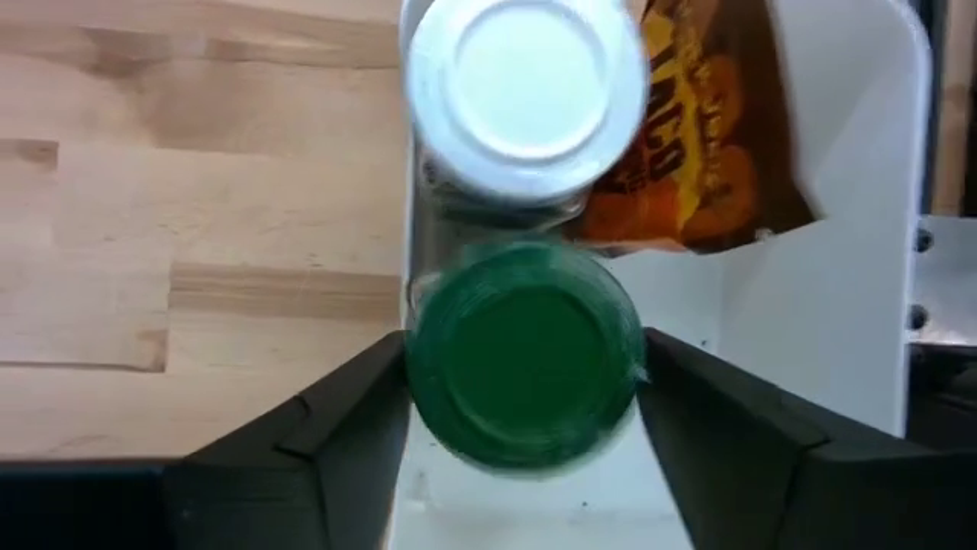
Where does the green-lidded jar at 524,355 sit laterally compared with the fingertips?

left: 4 mm

How far are the tips of the gripper jaws from the white-lidded jar at 524,84?

56 mm

